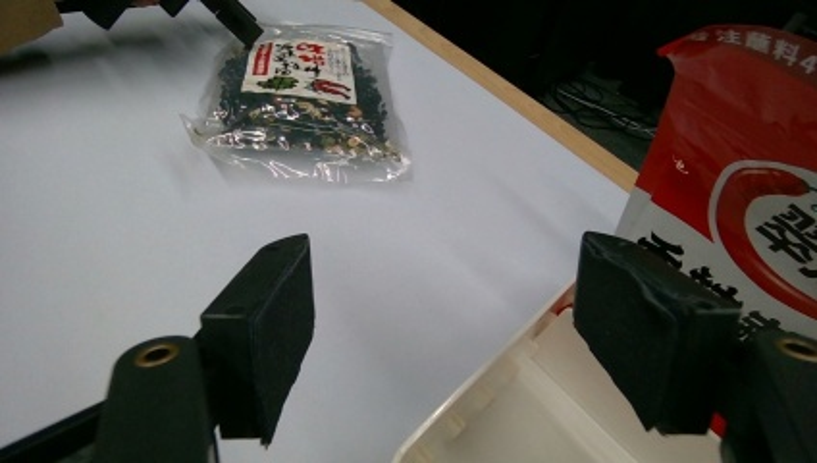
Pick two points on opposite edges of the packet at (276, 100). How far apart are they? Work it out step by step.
Actual size ≈ 17.1 cm
Edge pixels: (204, 97), (392, 107)
Size in the image = √((392 − 204)² + (107 − 97)²) = 188 px
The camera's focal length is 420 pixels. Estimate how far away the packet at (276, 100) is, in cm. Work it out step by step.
Distance from the camera = focal length × actual size ÷ size in the image = 420 × 17.1 ÷ 188 = 38.2 cm
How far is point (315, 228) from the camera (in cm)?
31.5
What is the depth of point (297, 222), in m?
0.315
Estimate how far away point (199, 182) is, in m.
0.325
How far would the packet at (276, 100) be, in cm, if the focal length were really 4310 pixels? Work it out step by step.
Distance from the camera = focal length × actual size ÷ size in the image = 4310 × 17.1 ÷ 188 = 392.0 cm
